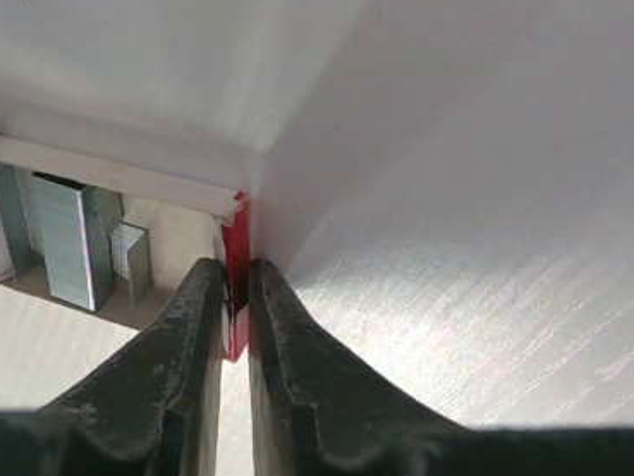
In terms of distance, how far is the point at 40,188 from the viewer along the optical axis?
0.474ft

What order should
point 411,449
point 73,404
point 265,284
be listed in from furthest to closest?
point 265,284 > point 73,404 > point 411,449

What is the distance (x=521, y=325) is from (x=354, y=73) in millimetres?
54

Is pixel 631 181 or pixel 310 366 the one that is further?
pixel 631 181

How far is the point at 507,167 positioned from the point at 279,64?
39mm

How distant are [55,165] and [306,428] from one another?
3.68 inches

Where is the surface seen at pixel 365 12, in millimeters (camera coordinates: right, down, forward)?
(7, -34, 109)

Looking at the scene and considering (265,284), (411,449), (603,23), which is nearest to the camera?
(411,449)

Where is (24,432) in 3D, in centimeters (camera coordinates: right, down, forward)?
(-1.3, 0.9, 3.3)

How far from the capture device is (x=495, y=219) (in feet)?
0.403

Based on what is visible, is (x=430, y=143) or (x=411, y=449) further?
(x=430, y=143)

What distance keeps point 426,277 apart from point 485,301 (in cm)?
1.1

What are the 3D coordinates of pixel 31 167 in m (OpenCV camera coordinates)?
(-0.057, -0.014, 0.142)

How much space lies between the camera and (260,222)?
14.2cm

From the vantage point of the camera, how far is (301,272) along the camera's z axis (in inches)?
5.75

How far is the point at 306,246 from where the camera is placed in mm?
141

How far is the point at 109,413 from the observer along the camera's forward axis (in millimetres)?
74

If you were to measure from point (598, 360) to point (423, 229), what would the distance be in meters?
0.037

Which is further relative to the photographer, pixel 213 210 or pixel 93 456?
pixel 213 210

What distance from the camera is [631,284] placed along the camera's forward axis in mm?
122

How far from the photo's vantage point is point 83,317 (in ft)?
0.597

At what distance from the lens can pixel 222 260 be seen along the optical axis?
0.146 meters
